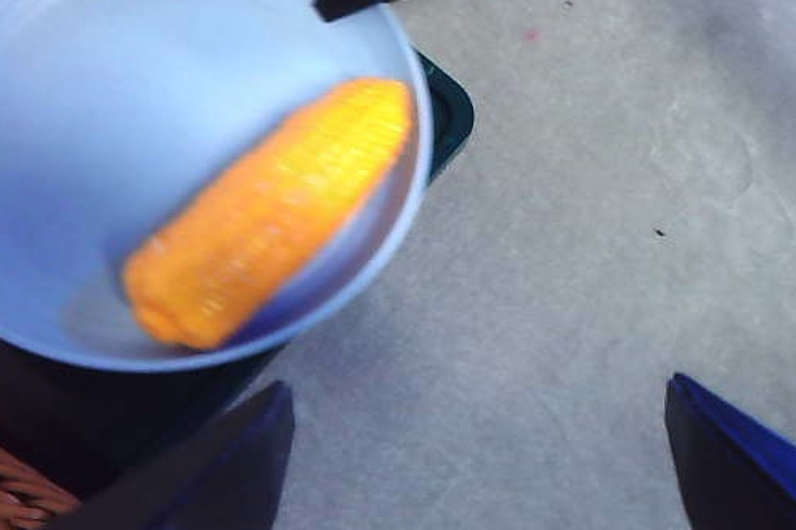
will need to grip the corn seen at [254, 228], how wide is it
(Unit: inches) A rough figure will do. That'd be about 2 in.
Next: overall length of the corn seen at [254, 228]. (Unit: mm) I'd guess 147 mm.
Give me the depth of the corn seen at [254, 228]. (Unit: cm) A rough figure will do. Approximately 28 cm.
